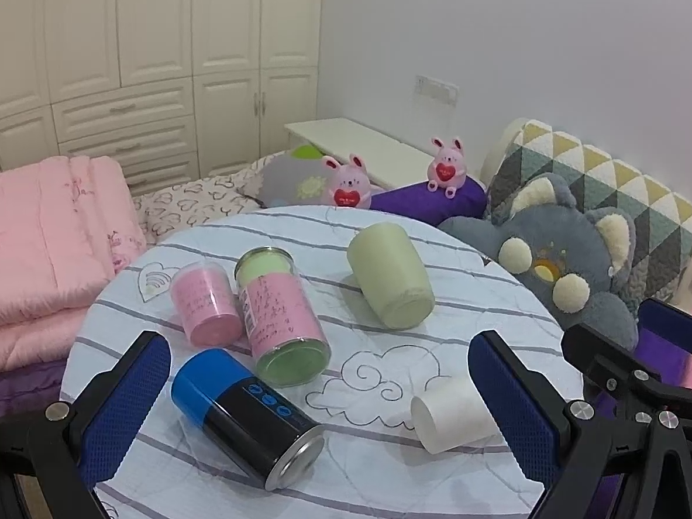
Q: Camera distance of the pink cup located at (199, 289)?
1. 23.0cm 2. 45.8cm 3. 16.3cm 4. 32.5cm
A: 4
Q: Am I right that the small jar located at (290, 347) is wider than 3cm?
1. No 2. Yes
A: 2
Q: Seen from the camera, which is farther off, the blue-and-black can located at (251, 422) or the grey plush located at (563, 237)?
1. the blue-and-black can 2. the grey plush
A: 2
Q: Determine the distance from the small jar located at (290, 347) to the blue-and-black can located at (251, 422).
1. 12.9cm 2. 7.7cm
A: 2
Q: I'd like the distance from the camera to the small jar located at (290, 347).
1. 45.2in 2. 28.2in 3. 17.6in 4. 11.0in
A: 4
